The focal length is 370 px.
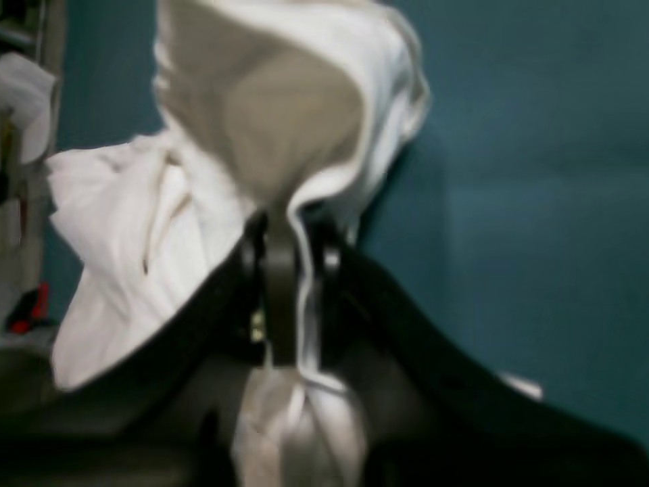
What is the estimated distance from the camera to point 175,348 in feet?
0.202

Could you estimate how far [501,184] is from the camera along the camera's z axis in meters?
0.133

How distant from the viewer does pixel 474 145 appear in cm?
14.0

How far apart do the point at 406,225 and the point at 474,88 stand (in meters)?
0.056

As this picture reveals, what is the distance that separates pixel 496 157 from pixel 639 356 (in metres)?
0.073

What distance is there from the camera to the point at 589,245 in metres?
0.117

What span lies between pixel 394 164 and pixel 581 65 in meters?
0.069

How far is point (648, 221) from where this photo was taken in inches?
4.29

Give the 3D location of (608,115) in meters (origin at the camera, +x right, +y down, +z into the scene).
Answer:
(0.085, -0.038, 0.116)

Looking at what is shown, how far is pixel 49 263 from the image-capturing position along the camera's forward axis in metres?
0.551

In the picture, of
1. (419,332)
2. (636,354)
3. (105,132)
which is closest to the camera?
(419,332)

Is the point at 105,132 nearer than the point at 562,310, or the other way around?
the point at 562,310

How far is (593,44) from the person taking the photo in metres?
0.119

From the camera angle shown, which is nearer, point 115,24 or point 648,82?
point 648,82

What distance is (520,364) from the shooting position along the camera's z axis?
0.124m

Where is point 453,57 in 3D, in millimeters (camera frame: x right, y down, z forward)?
(50, -72, 147)
